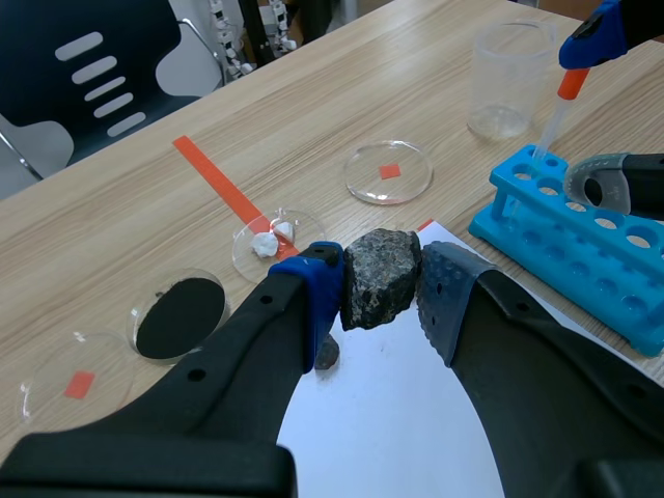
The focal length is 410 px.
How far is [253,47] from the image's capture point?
160.2 cm

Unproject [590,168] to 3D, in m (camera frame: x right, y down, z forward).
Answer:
(0.099, -0.034, 0.158)

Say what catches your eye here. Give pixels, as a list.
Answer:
- clear beaker (510, 81)

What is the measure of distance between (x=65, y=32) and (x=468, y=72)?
0.88 meters

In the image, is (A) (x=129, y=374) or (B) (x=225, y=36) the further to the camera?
(B) (x=225, y=36)

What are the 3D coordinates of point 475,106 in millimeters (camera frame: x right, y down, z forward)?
(146, -158, 425)

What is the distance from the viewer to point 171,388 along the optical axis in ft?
0.24

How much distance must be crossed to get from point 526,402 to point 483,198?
326 millimetres

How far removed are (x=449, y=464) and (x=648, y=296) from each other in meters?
0.18

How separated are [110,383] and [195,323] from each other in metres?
0.08

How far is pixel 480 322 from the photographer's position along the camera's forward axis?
0.11 meters

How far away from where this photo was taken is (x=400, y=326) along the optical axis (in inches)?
12.54

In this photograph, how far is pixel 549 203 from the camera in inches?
11.06

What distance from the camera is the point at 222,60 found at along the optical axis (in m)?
1.56

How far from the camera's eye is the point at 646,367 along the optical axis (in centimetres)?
27.5

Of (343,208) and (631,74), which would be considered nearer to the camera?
(343,208)

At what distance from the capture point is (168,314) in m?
0.35

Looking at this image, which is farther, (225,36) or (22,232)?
(225,36)
